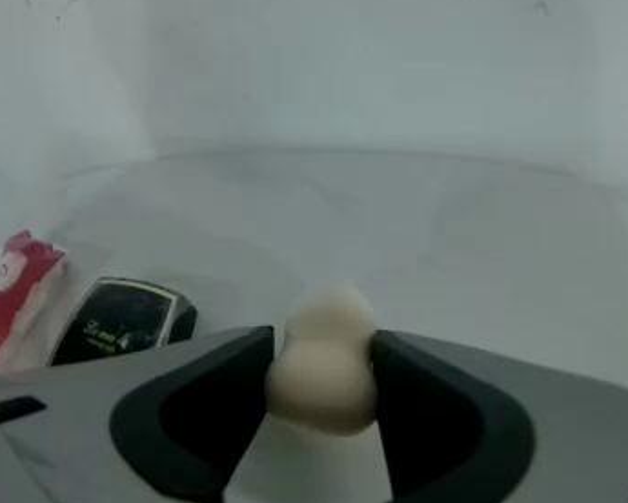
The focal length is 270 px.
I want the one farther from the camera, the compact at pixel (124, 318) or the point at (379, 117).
the point at (379, 117)
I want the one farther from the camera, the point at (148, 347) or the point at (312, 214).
the point at (312, 214)
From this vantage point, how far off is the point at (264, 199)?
190 mm
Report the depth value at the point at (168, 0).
138 mm
